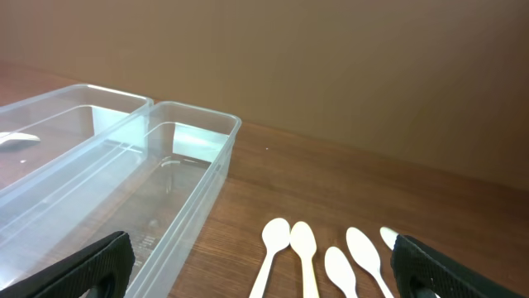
### Cutting the print down the middle and keeping only the left piece, would you still have most of the containers at pixel x=132, y=182?
A. yes
B. no
A

### If the robot turns its camera a little to the left, does the containers at pixel x=132, y=182 move toward the middle of the view?
A. yes
B. no
A

